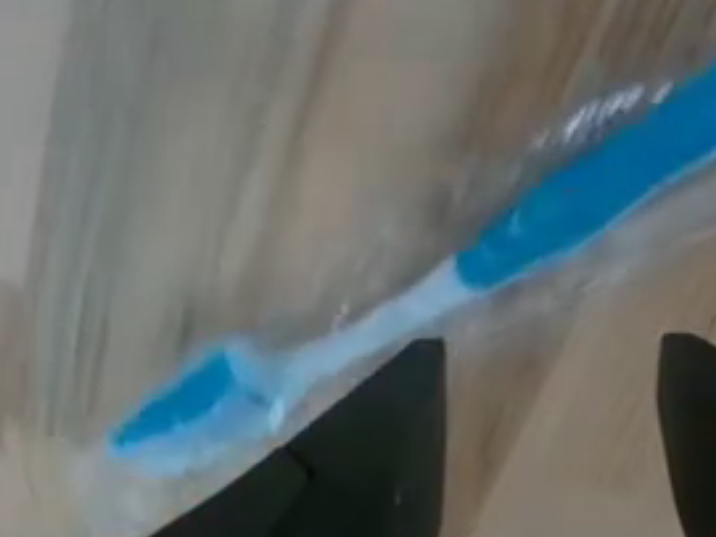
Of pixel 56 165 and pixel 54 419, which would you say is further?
pixel 54 419

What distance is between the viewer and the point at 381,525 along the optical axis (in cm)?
6.7

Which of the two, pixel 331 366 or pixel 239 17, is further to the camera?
pixel 331 366

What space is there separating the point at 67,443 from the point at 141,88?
69mm

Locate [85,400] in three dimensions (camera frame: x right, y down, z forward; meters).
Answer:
(-0.046, 0.022, 0.157)

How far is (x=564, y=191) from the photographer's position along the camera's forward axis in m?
0.12

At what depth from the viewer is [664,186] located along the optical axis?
122mm

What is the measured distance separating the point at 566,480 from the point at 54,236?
0.311ft

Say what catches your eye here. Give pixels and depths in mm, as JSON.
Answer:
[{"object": "wrapped blue-and-white toothbrush", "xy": [693, 144], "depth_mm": 112}]

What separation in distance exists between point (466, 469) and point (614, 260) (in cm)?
4.8

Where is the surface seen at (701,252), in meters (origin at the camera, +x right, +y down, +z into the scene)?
(0.053, -0.002, 0.126)

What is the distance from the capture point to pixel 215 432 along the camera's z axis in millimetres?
151

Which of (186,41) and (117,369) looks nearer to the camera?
(186,41)

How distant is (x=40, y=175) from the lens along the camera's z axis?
0.14m

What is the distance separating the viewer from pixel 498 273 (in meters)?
0.13

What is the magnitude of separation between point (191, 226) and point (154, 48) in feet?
0.09

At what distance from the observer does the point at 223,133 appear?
130 mm

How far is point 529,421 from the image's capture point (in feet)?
0.48
